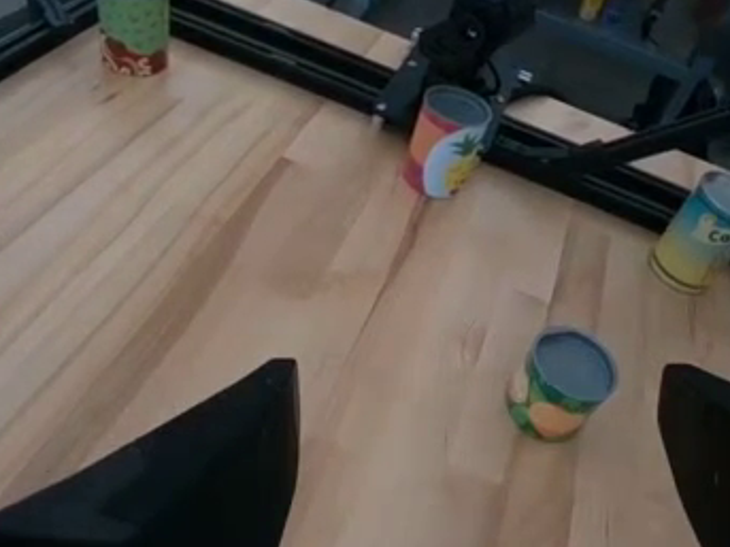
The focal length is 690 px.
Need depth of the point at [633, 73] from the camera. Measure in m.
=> Its depth is about 2.666 meters.
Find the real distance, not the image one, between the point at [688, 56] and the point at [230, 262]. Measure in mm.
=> I'd say 2180 millimeters.
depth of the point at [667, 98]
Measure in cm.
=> It's about 227.6 centimeters away.
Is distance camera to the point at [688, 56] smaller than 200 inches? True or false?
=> True
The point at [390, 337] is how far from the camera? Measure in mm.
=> The camera is 535 millimeters from the point at [390, 337].
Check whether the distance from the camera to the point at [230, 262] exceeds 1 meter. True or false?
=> False
